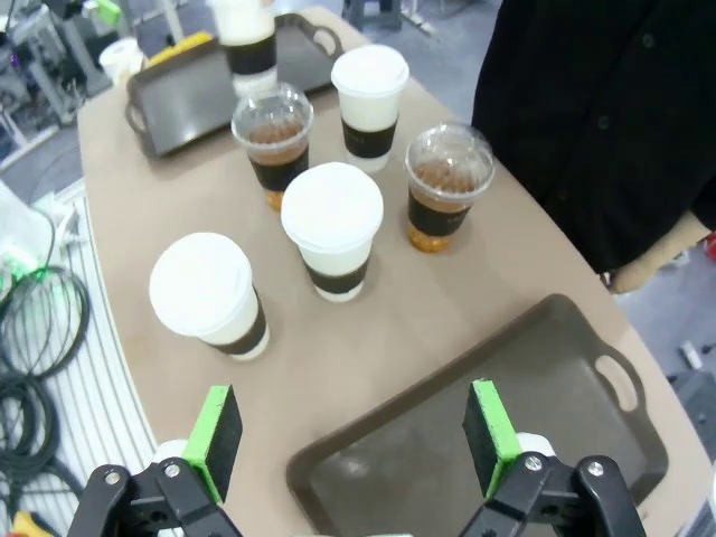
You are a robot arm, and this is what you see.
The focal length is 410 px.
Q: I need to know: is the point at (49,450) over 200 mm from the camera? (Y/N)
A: Y
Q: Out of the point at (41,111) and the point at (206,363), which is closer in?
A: the point at (206,363)
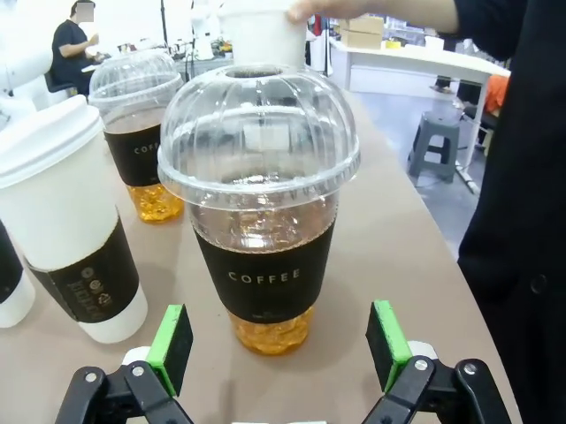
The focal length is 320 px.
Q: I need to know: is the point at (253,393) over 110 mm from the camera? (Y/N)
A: Y
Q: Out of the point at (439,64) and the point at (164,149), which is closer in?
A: the point at (164,149)
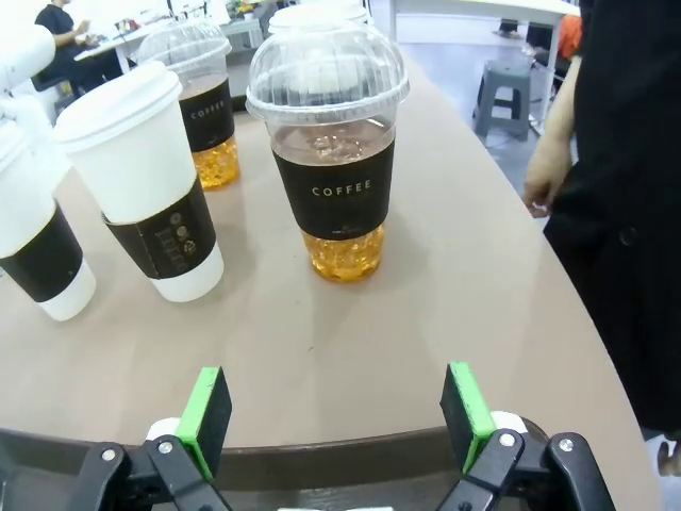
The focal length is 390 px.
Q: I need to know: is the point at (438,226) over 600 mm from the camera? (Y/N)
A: N
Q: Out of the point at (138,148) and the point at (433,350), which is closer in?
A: the point at (138,148)
